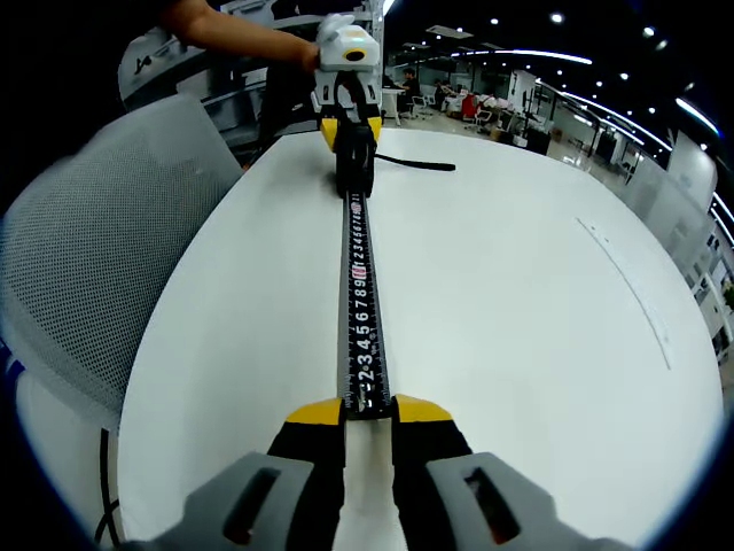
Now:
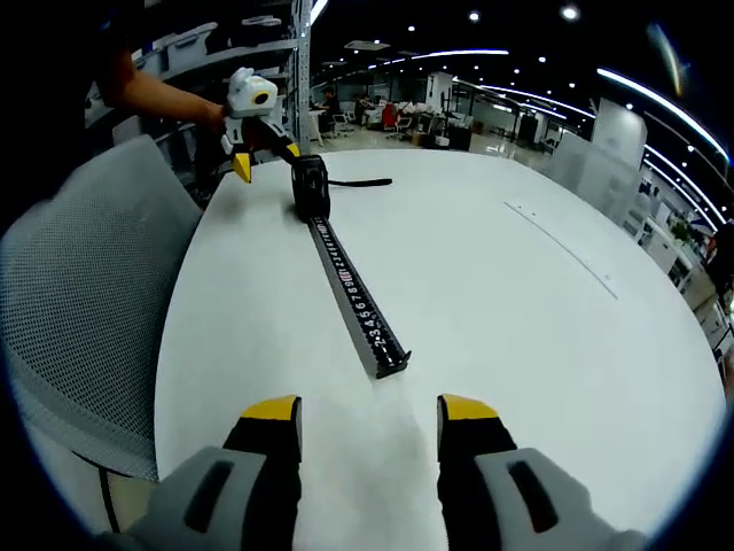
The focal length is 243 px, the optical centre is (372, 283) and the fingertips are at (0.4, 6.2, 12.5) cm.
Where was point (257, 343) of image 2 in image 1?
[248, 330]
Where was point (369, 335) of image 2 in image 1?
[357, 349]
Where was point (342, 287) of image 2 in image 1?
[348, 286]
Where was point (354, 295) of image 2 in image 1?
[360, 300]
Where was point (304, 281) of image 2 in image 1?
[314, 267]
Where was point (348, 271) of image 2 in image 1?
[365, 266]
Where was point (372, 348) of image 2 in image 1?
[351, 364]
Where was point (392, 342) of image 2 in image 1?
[379, 364]
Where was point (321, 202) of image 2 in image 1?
[362, 177]
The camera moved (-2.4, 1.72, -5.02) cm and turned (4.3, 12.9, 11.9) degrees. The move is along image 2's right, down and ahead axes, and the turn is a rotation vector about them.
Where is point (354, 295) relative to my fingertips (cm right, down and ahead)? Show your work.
Same point in image 1: (360, 300)
Lens distortion: small
With the camera's turn undone = (360, 300) rotated by (-4.3, -12.9, -11.9) degrees = (310, 327)
Shift in x = 310 - 354 = -44 px
Pixels from centre = 310 - 372 = -62 px
Depth = (focal length * move right - pixels from centre * move ahead) / shift = (243 * (-2.4) - (-62) * (-5.02)) / (-44) = (-583.2 - 311.24) / (-44) = -894.44 / (-44) = 20.3 cm
Right of the camera = (x - centre x) * depth / focal length = (354 - 372) * 20.3 / 243 = -1.5 cm
Down from the camera = (y - centre y) * depth / focal length = (295 - 283) * 20.3 / 243 = 1.0 cm
From the fingertips = (right, down, depth) - fingertips = (-1.5, 1.0, 20.3) - (0.4, 6.2, 12.5) = (-1.9, -5.2, 7.8) cm
Between the fingers? no
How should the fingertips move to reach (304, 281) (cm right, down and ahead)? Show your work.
Same point in image 1: (314, 267)
Lens distortion: small
With the camera's turn undone = (314, 267) rotated by (-4.3, -12.9, -11.9) degrees = (252, 304)
Shift in x = 252 - 304 = -52 px
Pixels from centre = 252 - 372 = -120 px
Depth = (focal length * move right - pixels from centre * move ahead) / shift = (243 * (-2.4) - (-120) * (-5.02)) / (-52) = (-583.2 - 602.4) / (-52) = -1185.6 / (-52) = 22.8 cm
Right of the camera ≈ -6.5 cm
Down from the camera ≈ -0.1 cm
From the fingertips = (right, down, depth) - fingertips = (-6.5, -0.1, 22.8) - (0.4, 6.2, 12.5) = (-6.9, -6.3, 10.3) cm
Between the fingers? no
